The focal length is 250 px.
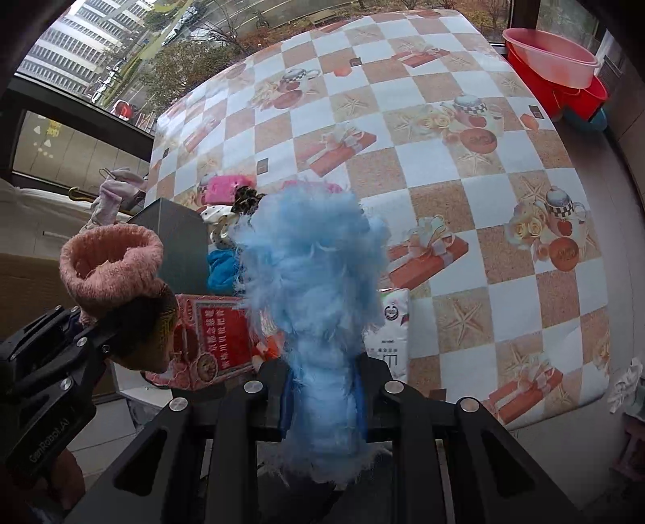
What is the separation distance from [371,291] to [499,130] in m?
0.316

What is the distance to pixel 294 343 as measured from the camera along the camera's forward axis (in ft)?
0.291

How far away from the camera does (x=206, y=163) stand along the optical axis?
379 millimetres

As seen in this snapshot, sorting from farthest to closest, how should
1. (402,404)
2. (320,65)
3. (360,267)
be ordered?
(320,65) > (360,267) > (402,404)

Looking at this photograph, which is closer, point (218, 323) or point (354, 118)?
point (218, 323)

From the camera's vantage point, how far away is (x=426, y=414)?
0.063 meters

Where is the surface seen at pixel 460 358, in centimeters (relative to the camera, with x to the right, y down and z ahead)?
(14.6, 8.9, 22.9)

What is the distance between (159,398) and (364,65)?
624 mm

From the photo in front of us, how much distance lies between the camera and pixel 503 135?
0.224m

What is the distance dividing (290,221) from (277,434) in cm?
7.1

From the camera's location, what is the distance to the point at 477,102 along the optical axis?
23.6 centimetres

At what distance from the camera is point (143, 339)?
10.7 cm

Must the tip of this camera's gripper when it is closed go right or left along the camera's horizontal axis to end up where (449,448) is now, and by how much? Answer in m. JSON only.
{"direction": "right", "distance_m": 0.039}

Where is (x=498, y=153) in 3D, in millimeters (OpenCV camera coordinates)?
(216, -153, 227)

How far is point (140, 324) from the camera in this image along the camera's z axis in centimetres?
10.3

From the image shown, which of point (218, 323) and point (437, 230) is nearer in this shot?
point (218, 323)

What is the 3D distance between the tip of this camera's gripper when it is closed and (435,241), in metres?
0.185

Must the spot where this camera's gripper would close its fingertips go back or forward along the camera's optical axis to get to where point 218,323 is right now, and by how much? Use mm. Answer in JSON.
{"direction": "forward", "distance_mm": 73}

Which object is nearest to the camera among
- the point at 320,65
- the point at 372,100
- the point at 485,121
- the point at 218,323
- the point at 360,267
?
the point at 360,267

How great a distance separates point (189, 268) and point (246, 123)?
26.4 cm

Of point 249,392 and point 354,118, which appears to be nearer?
point 249,392

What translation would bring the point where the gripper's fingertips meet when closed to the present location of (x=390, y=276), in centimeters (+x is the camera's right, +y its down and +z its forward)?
(7.0, -3.5, 13.5)

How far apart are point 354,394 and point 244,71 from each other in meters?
0.587

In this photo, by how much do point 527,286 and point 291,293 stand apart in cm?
26.8

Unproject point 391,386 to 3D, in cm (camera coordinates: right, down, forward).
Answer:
(2.3, 3.8, 7.8)

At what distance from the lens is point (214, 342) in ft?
0.633

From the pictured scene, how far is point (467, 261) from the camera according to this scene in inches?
9.33
